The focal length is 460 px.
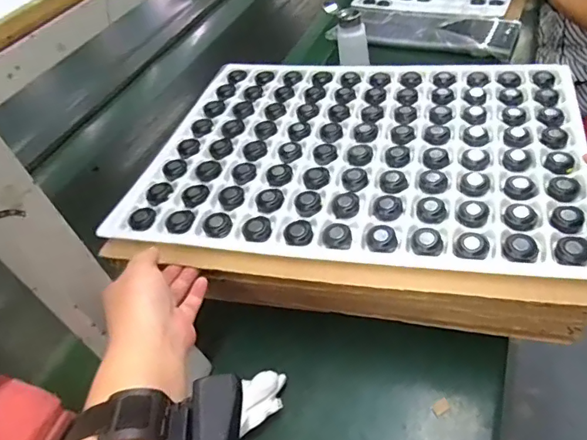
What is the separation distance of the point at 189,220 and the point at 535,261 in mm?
353

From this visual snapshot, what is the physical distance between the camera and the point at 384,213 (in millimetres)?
478

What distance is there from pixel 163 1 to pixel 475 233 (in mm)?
1311

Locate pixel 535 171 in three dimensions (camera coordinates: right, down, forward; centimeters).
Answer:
(25.7, -5.2, 46.2)

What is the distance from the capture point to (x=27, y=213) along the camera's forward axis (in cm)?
37.0

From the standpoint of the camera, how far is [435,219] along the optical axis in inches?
17.91

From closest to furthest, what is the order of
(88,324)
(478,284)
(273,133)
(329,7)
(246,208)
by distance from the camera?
(478,284) < (88,324) < (246,208) < (273,133) < (329,7)

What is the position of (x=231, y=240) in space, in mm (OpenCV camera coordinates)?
(-61, 21, 491)

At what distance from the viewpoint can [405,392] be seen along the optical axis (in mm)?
473

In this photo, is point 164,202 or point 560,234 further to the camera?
point 164,202

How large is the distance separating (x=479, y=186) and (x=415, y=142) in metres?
0.106

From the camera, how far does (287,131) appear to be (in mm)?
599

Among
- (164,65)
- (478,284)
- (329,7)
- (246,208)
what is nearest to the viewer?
(478,284)

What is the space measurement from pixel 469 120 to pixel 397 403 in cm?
34.4

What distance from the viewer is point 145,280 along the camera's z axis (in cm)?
39.5

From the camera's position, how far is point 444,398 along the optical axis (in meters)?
0.448

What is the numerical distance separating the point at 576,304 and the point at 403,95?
0.356m

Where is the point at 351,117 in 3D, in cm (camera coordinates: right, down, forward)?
(7.8, -13.5, 60.1)

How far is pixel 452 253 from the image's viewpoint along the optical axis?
42.2 centimetres

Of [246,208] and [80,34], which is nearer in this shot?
[80,34]

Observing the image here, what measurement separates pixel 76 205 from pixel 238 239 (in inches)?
16.89

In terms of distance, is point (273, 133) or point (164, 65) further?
point (164, 65)

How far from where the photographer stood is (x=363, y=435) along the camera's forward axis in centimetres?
45.1
